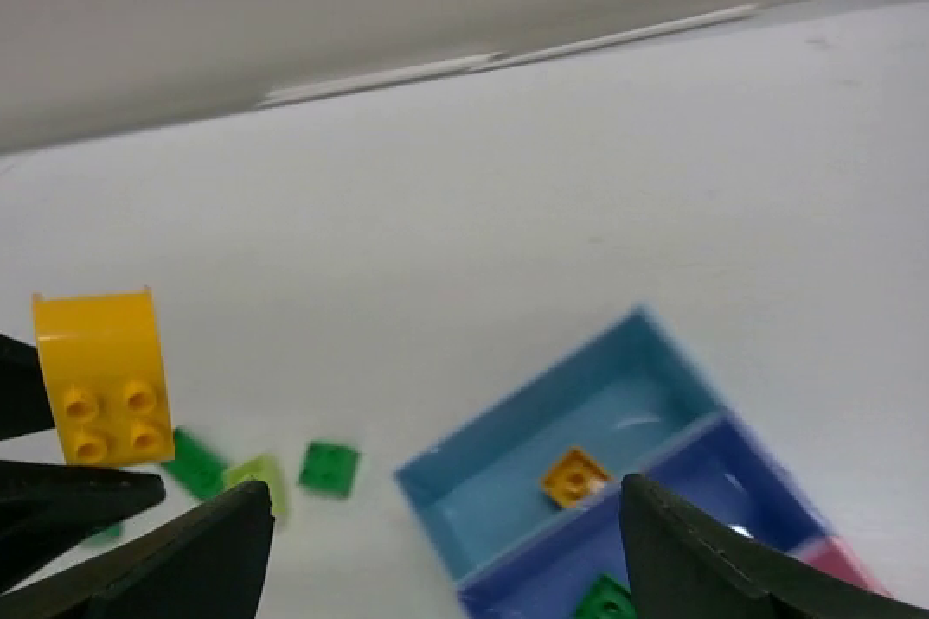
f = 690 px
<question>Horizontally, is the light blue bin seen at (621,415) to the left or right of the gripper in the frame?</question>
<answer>right</answer>
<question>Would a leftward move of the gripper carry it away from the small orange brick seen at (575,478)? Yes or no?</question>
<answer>Yes.</answer>
